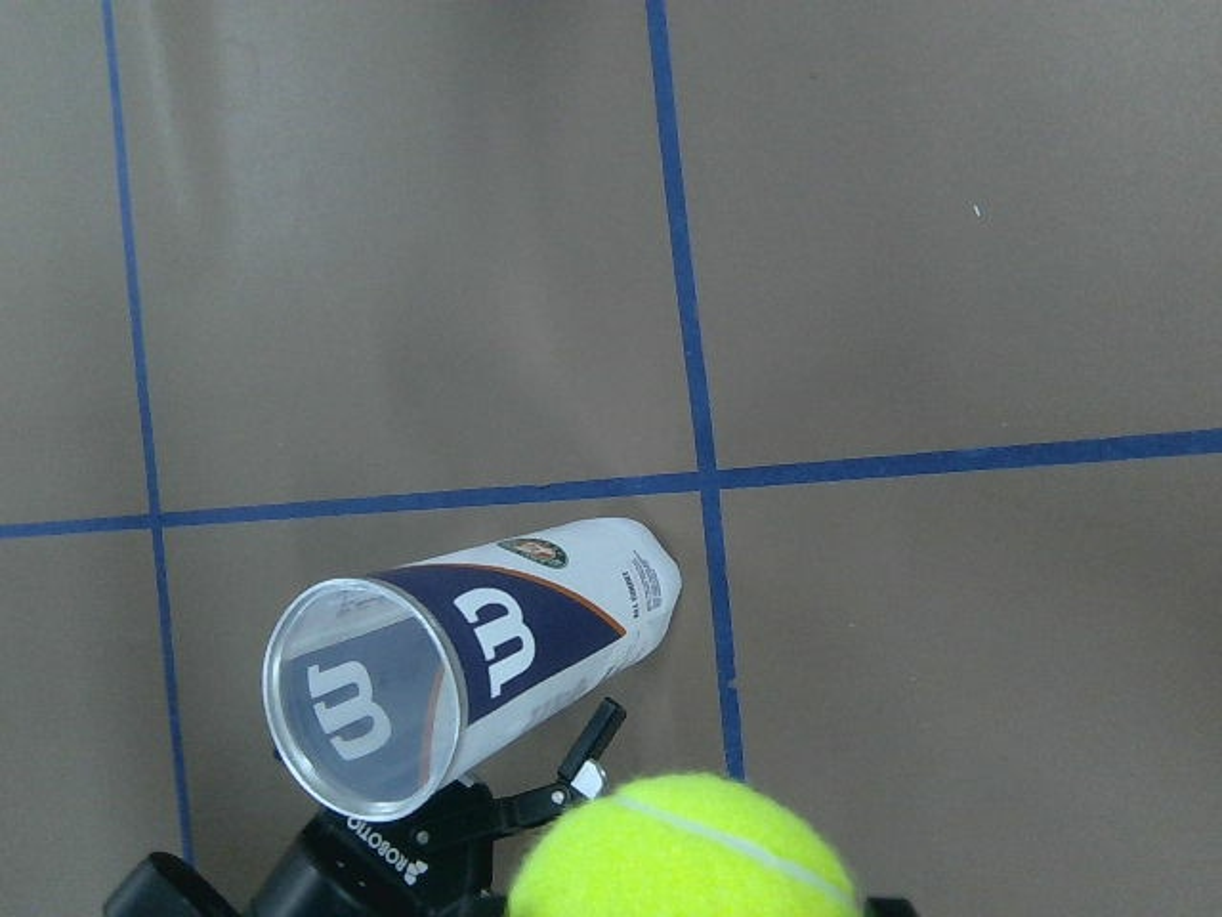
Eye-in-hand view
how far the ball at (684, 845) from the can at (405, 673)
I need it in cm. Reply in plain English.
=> Close to 21.8 cm.
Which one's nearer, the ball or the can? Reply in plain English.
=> The ball is the nearer one.
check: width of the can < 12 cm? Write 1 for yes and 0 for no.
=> 1
